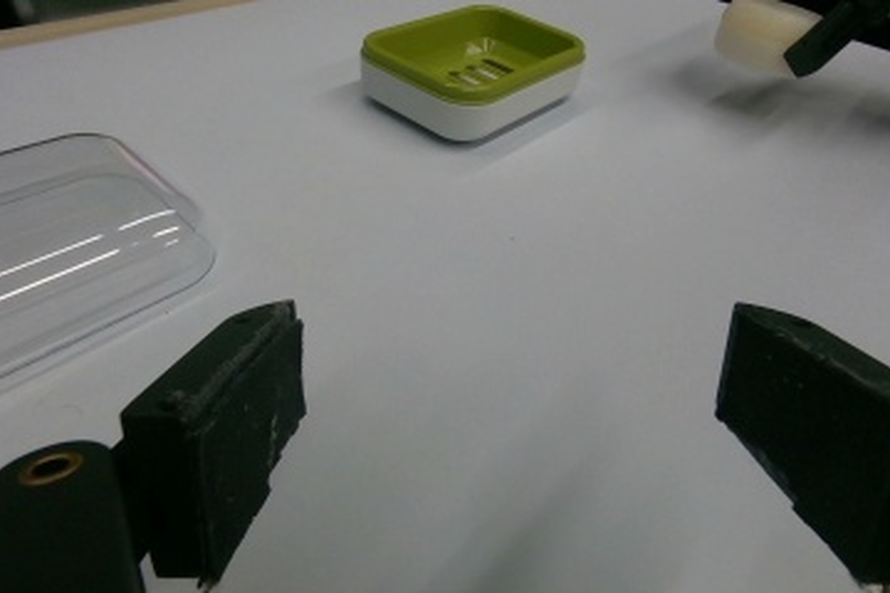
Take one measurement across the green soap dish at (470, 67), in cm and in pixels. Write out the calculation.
Actual size ≈ 13.8 cm
Edges: (371, 98), (582, 45)
Size in pixels = √((582 − 371)² + (98 − 45)²) = 218 px
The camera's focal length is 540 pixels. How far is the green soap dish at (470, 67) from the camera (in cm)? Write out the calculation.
Depth = focal length × actual size / size in pixels = 540 × 13.8 / 218 = 34.2 cm
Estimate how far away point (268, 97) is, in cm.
32.4
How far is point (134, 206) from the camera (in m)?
0.238
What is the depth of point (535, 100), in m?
0.325
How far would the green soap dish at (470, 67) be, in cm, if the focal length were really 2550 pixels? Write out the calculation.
Depth = focal length × actual size / size in pixels = 2550 × 13.8 / 218 = 161.4 cm
